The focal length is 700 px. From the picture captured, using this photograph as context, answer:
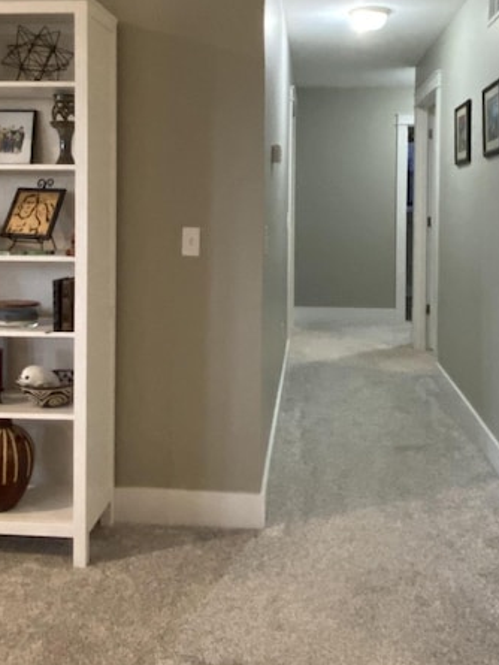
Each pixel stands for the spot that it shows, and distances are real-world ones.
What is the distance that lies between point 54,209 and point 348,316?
5030mm

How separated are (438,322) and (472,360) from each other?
1134mm

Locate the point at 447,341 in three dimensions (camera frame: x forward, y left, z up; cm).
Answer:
(455, -127, -4)

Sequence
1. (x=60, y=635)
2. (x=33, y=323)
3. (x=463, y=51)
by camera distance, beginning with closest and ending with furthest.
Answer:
(x=60, y=635)
(x=33, y=323)
(x=463, y=51)

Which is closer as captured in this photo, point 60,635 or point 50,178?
point 60,635

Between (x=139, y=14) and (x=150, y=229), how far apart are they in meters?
0.81

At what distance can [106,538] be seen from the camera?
267cm

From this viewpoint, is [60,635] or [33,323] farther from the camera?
[33,323]

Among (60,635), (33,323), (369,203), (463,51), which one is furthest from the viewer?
(369,203)

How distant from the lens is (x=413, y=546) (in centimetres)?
264

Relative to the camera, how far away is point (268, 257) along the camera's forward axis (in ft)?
9.73

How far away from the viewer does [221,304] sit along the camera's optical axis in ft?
8.67

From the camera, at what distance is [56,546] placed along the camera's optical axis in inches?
103

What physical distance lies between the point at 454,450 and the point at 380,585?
1351mm

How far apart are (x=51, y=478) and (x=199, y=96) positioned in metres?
1.57

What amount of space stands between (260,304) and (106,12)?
1.18 m

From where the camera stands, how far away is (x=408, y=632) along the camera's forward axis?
7.04 ft

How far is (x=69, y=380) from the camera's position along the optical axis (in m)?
2.64

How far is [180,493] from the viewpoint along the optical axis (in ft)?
9.10

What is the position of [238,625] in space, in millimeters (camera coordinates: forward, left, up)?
(2172, 30, -816)

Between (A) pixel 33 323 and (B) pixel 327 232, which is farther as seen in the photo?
(B) pixel 327 232

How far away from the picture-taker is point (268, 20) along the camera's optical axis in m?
2.66

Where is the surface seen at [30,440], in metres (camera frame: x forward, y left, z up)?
(2.65, 0.79, -0.37)
